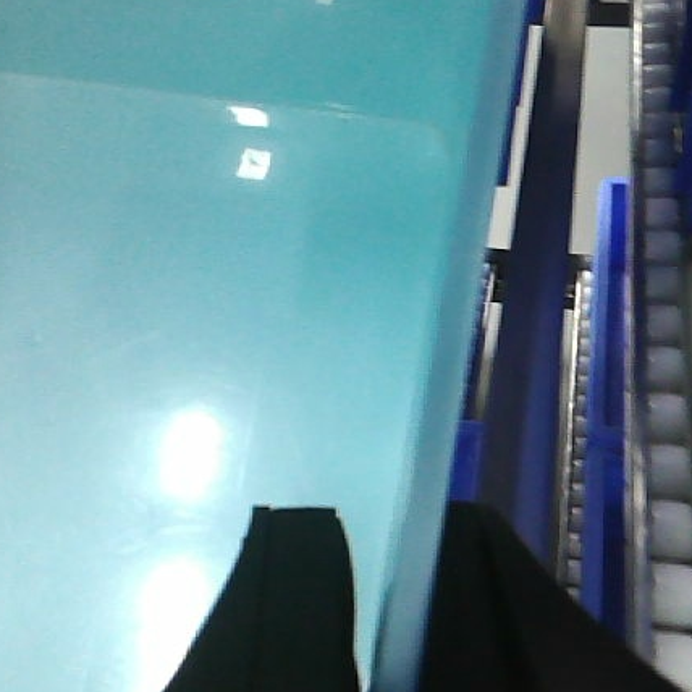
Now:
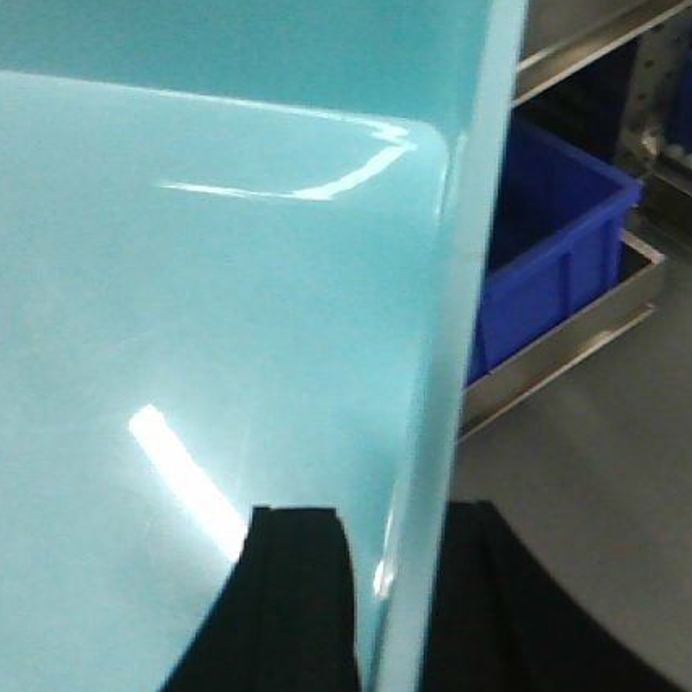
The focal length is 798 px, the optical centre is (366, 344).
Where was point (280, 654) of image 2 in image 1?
[285, 646]
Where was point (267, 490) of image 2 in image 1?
[269, 489]
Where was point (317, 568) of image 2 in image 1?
on the gripper
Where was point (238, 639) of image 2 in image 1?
on the gripper
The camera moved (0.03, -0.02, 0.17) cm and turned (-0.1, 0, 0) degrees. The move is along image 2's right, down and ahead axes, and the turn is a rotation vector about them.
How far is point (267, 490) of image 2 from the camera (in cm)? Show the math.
Same point in image 1: (269, 489)
Lens distortion: small
Without the rotation = (269, 489) rotated by (0.1, 0, 0) degrees = (269, 488)
Disparity in x = 269 - 267 = 2 px, too small to triangulate
Estimated depth: about 17.9 cm
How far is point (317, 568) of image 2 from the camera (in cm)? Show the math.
Same point in image 1: it moves with the camera, so can't triangulate
Estimated depth: about 9.5 cm
